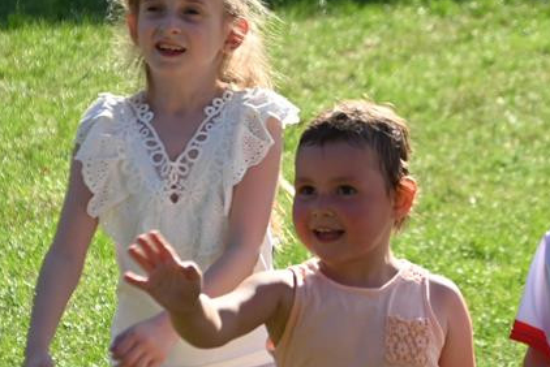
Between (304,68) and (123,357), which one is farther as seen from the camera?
(304,68)

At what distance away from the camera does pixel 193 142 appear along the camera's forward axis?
24.1 feet

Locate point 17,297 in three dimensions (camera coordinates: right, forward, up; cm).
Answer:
(-95, 1290, -42)

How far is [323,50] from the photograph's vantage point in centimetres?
2044

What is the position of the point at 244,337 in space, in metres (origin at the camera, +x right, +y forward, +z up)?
(-0.06, 7.27, -0.32)

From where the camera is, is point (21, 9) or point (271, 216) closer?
point (271, 216)

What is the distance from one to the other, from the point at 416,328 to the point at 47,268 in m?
1.32

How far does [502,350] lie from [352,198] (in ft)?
18.4

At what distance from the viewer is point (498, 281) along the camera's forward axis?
43.4 ft

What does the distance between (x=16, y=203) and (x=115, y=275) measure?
5.83 ft

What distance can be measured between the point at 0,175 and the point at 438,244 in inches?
101

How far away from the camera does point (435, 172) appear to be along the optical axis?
16.6 meters

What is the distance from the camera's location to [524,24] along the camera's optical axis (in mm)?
21990

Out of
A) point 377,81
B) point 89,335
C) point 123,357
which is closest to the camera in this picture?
point 123,357

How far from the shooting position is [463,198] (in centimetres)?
1572

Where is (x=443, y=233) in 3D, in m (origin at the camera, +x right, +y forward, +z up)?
(0.71, 14.54, -0.21)

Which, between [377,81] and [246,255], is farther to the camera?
[377,81]

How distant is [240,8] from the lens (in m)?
7.53

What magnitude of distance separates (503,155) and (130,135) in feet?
32.1

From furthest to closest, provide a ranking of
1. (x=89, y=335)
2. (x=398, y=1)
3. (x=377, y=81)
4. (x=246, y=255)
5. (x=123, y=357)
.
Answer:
1. (x=398, y=1)
2. (x=377, y=81)
3. (x=89, y=335)
4. (x=246, y=255)
5. (x=123, y=357)

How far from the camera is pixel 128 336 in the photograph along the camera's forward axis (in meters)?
5.99

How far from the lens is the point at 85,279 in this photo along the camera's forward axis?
13.4 meters

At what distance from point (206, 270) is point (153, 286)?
1789 mm
